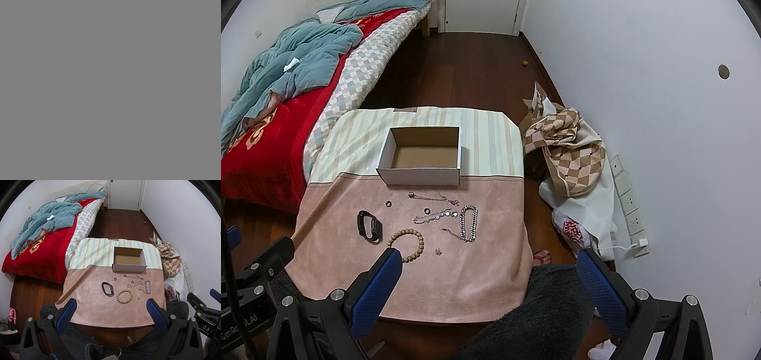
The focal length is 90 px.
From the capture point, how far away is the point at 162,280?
17.36 inches

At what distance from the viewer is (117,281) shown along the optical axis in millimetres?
439

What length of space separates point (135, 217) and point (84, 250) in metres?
1.80

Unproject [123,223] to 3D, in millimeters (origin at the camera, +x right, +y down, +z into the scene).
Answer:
(247, -972, 1438)

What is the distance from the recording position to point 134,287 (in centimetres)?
42.2

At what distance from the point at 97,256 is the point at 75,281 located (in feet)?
0.62

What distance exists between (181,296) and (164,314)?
859 mm

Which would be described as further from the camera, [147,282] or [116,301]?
[147,282]

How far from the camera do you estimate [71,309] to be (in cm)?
9.3

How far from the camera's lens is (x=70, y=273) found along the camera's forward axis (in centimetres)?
44.9

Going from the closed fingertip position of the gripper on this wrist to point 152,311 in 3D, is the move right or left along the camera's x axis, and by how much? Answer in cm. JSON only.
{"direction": "right", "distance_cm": 5.3}

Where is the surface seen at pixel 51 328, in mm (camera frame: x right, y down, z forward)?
(-51, 47, 47)

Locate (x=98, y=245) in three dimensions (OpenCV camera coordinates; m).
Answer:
(-0.086, -0.190, 0.546)

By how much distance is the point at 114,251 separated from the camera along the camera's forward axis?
44.3cm

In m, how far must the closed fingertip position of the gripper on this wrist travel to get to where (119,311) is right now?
0.28

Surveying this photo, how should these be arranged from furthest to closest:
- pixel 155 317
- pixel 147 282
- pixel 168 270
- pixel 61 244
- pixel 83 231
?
1. pixel 168 270
2. pixel 83 231
3. pixel 61 244
4. pixel 147 282
5. pixel 155 317

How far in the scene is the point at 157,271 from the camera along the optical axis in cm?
46.5

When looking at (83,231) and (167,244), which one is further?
(167,244)

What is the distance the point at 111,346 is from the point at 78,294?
2.101ft

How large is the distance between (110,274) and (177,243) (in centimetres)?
100.0

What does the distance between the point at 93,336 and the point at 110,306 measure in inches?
20.57

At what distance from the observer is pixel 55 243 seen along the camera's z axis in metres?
0.49

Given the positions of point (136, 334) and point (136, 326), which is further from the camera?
point (136, 334)

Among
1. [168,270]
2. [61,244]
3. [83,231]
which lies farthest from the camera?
[168,270]

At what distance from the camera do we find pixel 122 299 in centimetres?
39.5

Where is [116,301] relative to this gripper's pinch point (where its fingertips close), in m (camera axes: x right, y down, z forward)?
(0.027, 0.095, 0.260)

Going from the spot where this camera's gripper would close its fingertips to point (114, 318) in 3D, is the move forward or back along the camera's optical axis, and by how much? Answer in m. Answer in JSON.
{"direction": "forward", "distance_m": 0.224}
